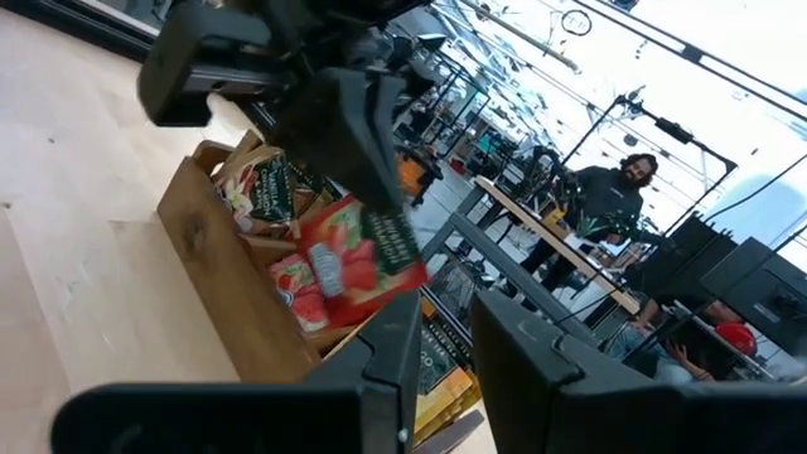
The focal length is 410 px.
distance, fingertips to the red tea sachet at (357, 241): 0.128 m
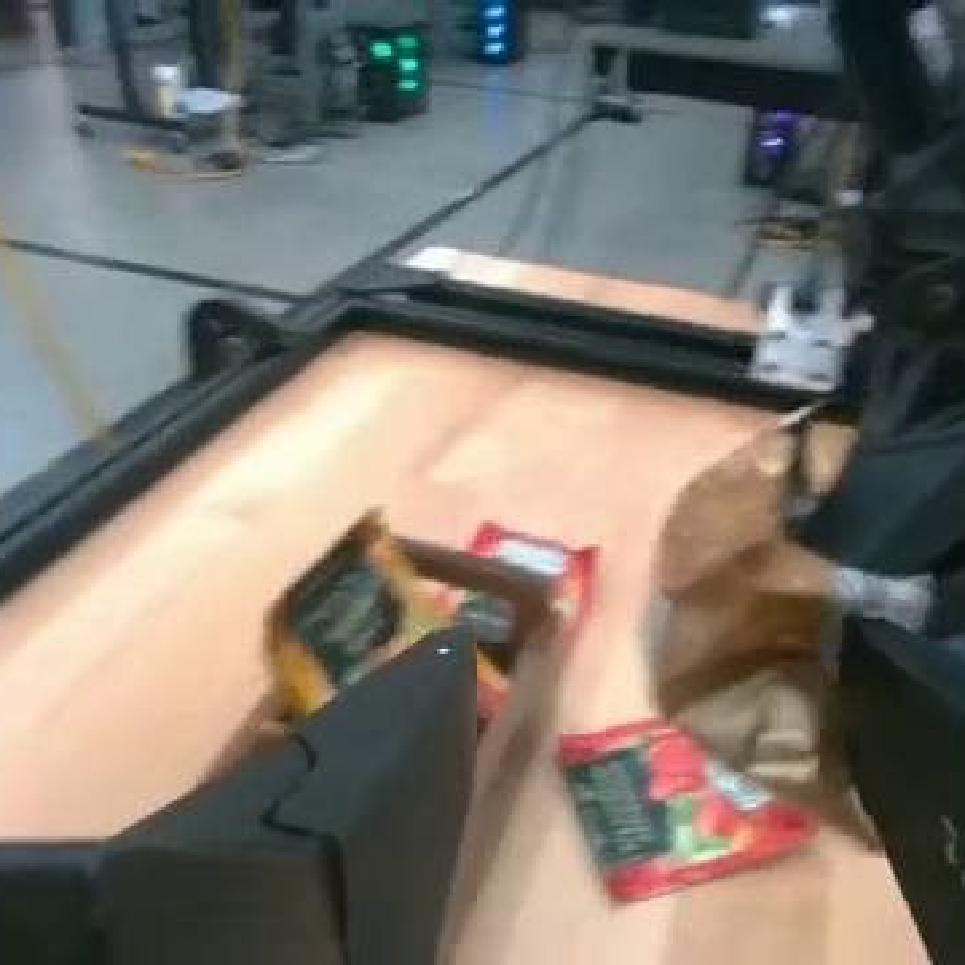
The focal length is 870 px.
distance, fingertips to the dark green label at (625, 818): 0.209 m
